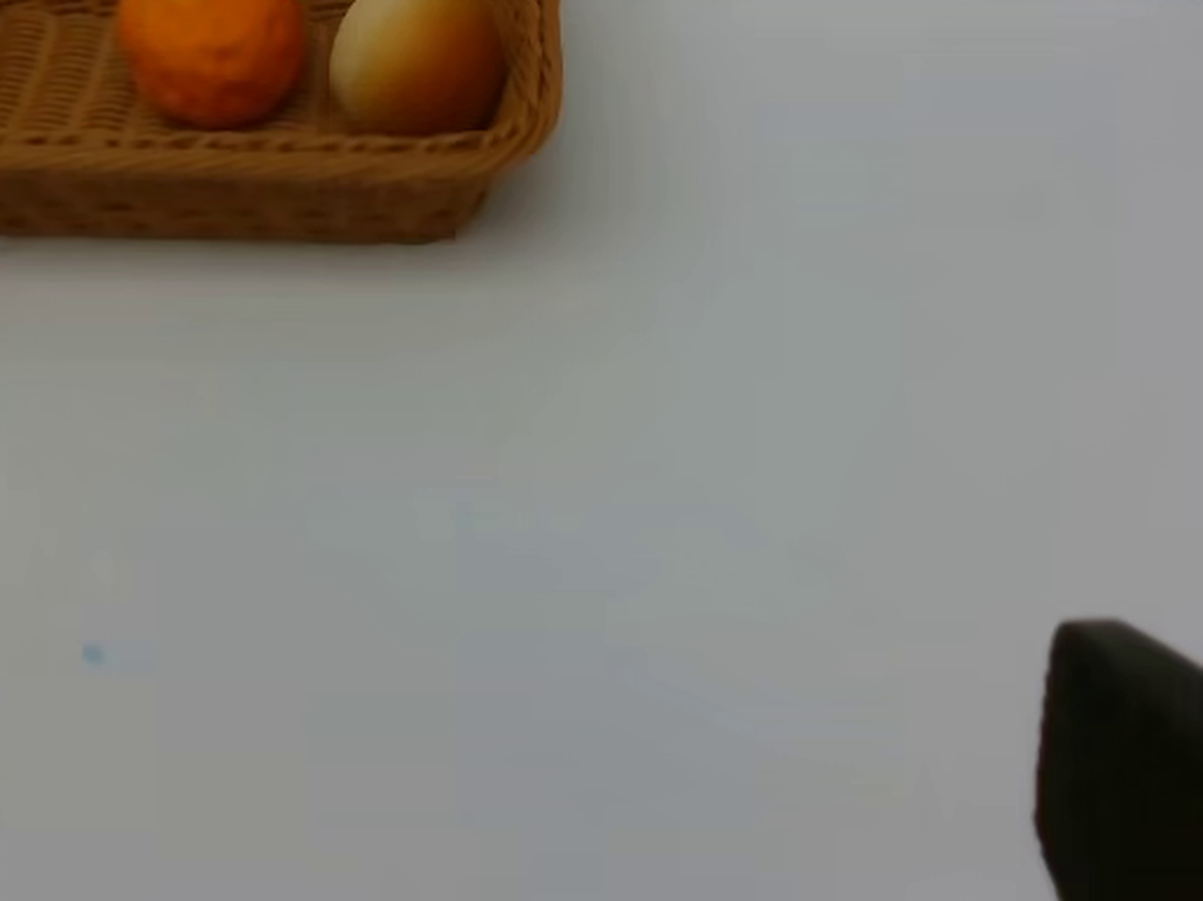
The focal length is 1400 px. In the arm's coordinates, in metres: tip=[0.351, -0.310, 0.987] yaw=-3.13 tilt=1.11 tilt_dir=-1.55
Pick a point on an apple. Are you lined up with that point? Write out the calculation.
Apple: pixel (414, 47)
Going straight down, the gripper lands: below the image
Error right in the image ≈ -0.024 m
Error up in the image ≈ 0.373 m
Image right, in the arm's axes = (cos(yaw), sin(yaw)) = (cos(-3.13), sin(-3.13)) = (-1.000, -0.012)
Image up, in the arm's axes = (-sin(yaw), cos(yaw)) = (0.012, -1.000)
Move = error right × image right + error up × image up = -0.024 × (-1.000, -0.012) + 0.373 × (0.012, -1.000) = (0.028, -0.373) m
Target = tip + move = (0.351, -0.310) + (0.028, -0.373) = (0.379, -0.683) m
Distance to move = √(0.028² + (-0.373)²) = 0.374 m
Lined up (within 0.02 m)? 0.374 ≥ 0.02, so no
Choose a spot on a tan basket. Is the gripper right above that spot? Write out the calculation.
Tan basket: pixel (155, 199)
Going straight down, the gripper lands: below the image
Error right in the image ≈ -0.122 m
Error up in the image ≈ 0.334 m
Image right, in the arm's axes = (cos(yaw), sin(yaw)) = (cos(-3.13), sin(-3.13)) = (-1.000, -0.012)
Image up, in the arm's axes = (-sin(yaw), cos(yaw)) = (0.012, -1.000)
Move = error right × image right + error up × image up = -0.122 × (-1.000, -0.012) + 0.334 × (0.012, -1.000) = (0.126, -0.333) m
Target = tip + move = (0.351, -0.310) + (0.126, -0.333) = (0.477, -0.643) m
Distance to move = √(0.126² + (-0.333)²) = 0.356 m
Lined up (within 0.02 m)? 0.356 ≥ 0.02, so no
